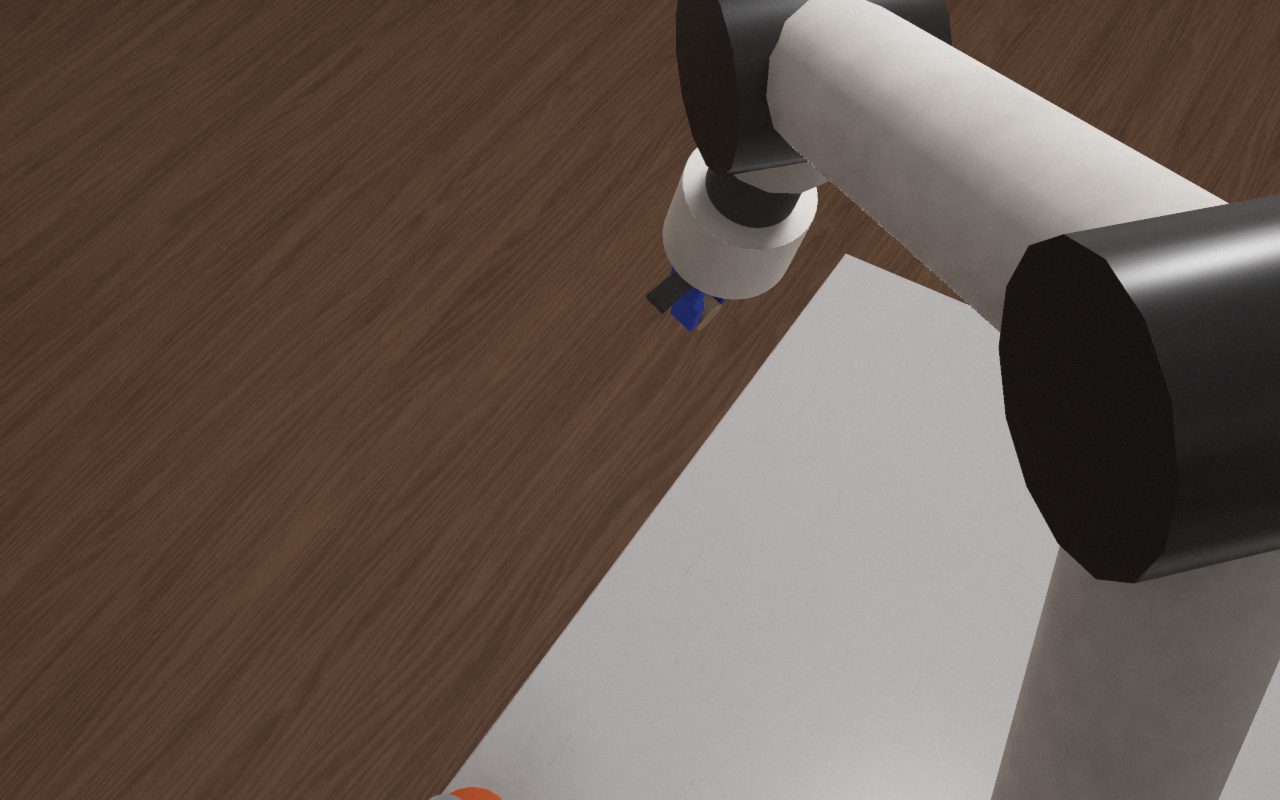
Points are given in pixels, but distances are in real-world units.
how far is it pixel column 1036, row 45 to pixel column 618, row 96
Roughly is fine. Say it as you would aloud. -> Seventy-nine centimetres
In three-dimensional space, how far apart are pixel column 786, row 191 and pixel column 498, row 799? Roughly is fine. Say it as you would aloud. -> Fifty-five centimetres
What is the depth value of pixel column 483, row 791? Roughly is fine. Say it as you would aloud. -> One hundred twenty-five centimetres
Which object, pixel column 1254, row 722 or pixel column 1036, row 45, has more distance to the camera? -> Pixel column 1036, row 45
Is pixel column 498, row 799 out past 300 centimetres from the camera? Reply YES or NO. -> NO
For the log: distance between pixel column 483, row 791 and pixel column 1254, row 722? Roughly is fine. Say it as you would aloud. -> Sixty-three centimetres
Please tell me the depth of pixel column 786, row 191 as seen from the camera. Roughly is fine. Say it as you would aloud. -> Ninety-four centimetres
